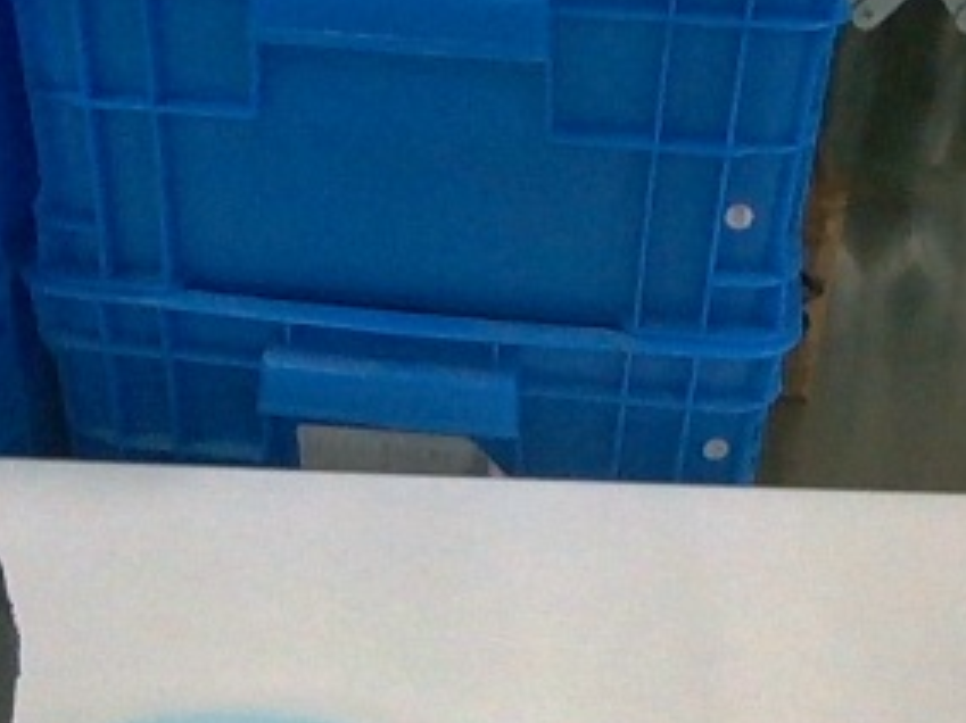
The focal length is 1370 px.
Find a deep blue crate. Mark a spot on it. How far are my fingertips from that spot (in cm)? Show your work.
Where the fingertips would meet: pixel (575, 613), depth ≈ 10.1 cm
Deep blue crate: pixel (302, 104), depth ≈ 50.3 cm
Ahead = object depth - fingertip depth = 50.3 - 10.1 = 40.2 cm
Right of the fingertips ≈ -6.5 cm
Down from the fingertips ≈ -9.6 cm
Straight-line distance = √(ahead² + right² + down²) = √(40.2² + (-6.5)² + (-9.6)²) = 41.8 cm
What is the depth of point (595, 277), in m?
0.532
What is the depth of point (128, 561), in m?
0.484
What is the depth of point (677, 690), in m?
0.440
